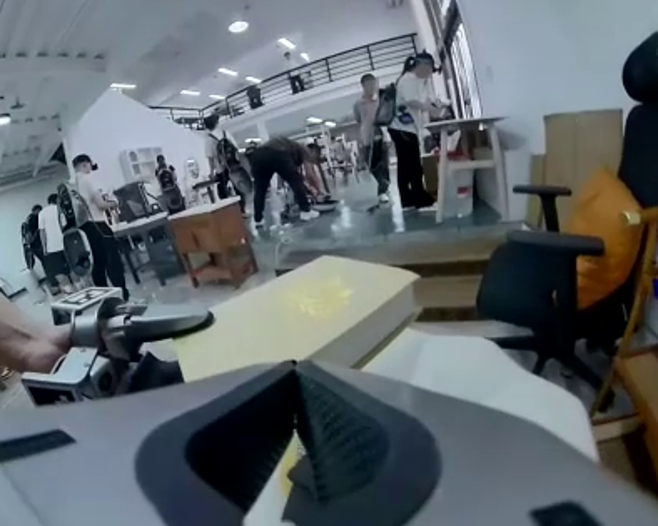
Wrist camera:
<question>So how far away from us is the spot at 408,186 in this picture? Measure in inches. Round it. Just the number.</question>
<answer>93</answer>
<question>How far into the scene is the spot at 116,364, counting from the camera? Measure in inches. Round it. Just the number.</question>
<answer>8</answer>
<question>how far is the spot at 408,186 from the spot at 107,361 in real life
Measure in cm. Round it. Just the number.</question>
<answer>254</answer>
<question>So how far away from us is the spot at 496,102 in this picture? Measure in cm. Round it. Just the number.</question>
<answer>180</answer>
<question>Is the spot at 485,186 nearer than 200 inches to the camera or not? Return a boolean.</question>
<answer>True</answer>
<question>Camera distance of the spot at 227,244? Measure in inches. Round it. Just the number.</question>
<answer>83</answer>
